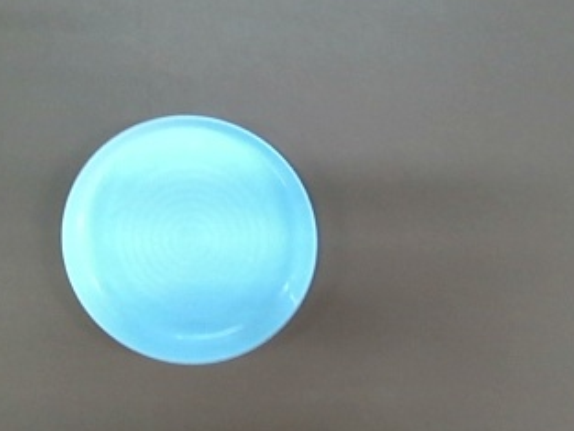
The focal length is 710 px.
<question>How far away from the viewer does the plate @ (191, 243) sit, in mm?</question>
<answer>530 mm</answer>
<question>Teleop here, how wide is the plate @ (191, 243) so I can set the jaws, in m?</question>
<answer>0.186 m</answer>
